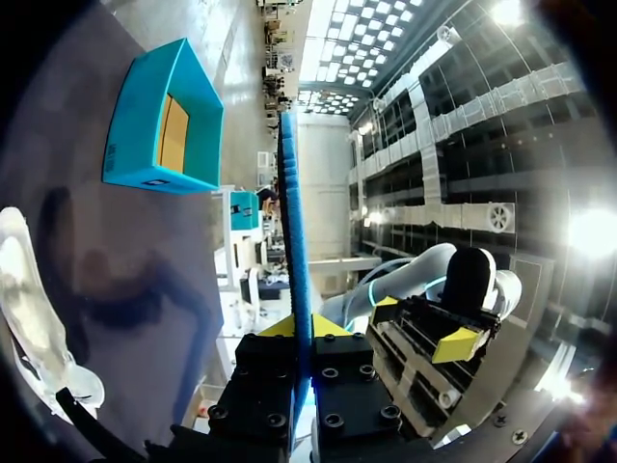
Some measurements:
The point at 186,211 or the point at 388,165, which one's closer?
point at 186,211
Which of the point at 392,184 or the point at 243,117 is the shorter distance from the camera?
point at 243,117
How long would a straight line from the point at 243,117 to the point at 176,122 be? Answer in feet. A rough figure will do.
16
